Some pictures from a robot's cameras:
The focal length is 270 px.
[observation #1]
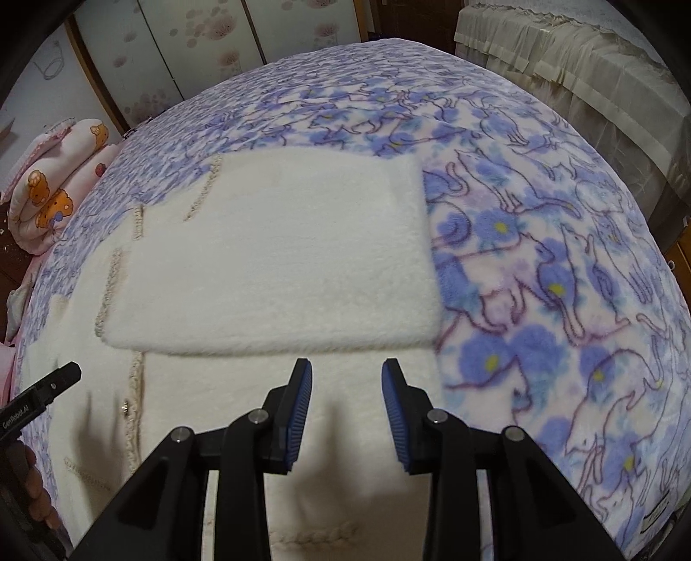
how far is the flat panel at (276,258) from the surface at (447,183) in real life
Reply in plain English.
Estimated: 7 in.
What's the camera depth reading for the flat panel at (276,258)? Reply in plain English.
About 9 in from the camera.
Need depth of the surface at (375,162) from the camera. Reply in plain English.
The depth is 10 in.
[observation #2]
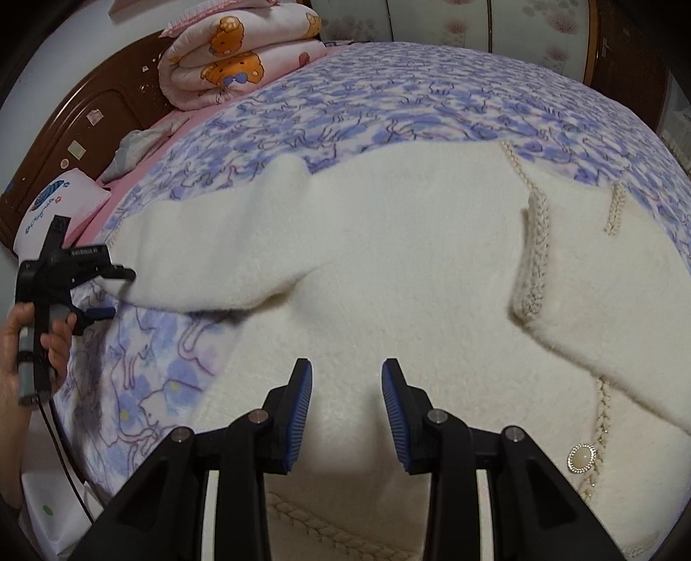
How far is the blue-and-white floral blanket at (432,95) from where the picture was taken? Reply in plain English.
Looks like 15 in.
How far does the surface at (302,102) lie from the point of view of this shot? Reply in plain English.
Somewhere near 18 in.
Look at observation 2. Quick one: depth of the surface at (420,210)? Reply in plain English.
Maybe 9 in.
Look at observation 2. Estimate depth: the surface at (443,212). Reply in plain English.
The camera is 8 in from the surface at (443,212).
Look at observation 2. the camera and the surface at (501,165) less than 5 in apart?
No
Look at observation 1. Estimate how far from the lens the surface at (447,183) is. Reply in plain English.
Maybe 9 in.
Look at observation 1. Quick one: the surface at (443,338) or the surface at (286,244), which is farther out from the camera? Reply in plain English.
That would be the surface at (286,244).
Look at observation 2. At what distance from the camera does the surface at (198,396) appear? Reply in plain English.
It's about 7 in away.
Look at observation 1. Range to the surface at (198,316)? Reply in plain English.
I'd say 8 in.
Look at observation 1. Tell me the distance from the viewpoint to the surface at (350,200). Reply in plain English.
I'd estimate 9 in.
